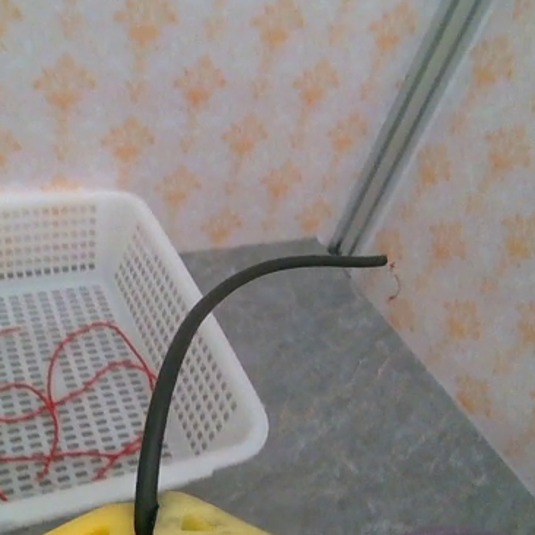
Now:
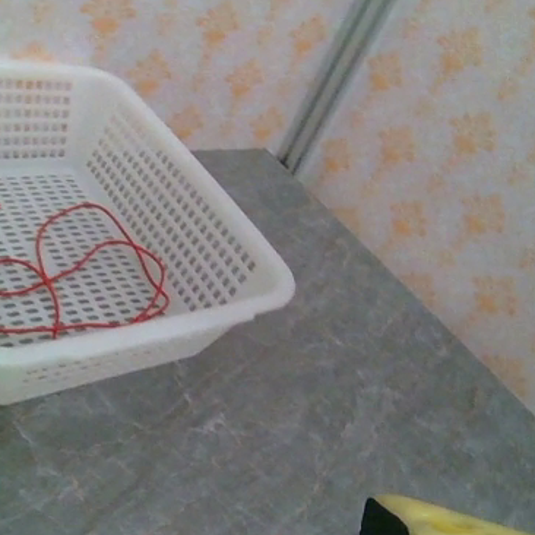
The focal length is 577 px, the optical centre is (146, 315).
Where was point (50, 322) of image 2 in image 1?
[48, 448]
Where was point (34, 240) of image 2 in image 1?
[50, 360]
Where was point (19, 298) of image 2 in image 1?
[24, 423]
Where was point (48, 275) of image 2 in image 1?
[55, 399]
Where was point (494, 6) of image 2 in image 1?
out of view
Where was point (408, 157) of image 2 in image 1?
[460, 254]
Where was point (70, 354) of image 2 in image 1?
[15, 518]
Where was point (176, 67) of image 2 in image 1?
[205, 178]
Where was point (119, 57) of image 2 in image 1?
[144, 176]
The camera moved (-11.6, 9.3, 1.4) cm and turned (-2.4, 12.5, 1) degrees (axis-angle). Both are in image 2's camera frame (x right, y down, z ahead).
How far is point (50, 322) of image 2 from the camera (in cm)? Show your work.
In image 1: (48, 448)
Lens distortion: small
Corrected for the turn = (48, 448) rotated by (2.4, -12.5, -1) degrees = (-85, 433)
Disparity in x = -85 - 50 = -135 px
Pixels from centre = -85 - 146 = -231 px
Depth = (focal length × move right - pixels from centre × move ahead) / disparity = (577 × (-11.6) - (-231) × 1.4) / (-135) = (-6693.2 - (-323.4)) / (-135) = -6369.8 / (-135) = 47.2 cm
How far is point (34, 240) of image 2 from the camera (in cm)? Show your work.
In image 1: (50, 360)
Lens distortion: small
Corrected for the turn = (50, 360) rotated by (2.4, -12.5, -1) degrees = (-85, 341)
Disparity in x = -85 - 34 = -119 px
Pixels from centre = -85 - 146 = -231 px
Depth = (focal length × move right - pixels from centre × move ahead) / disparity = (577 × (-11.6) - (-231) × 1.4) / (-119) = (-6693.2 - (-323.4)) / (-119) = -6369.8 / (-119) = 53.5 cm
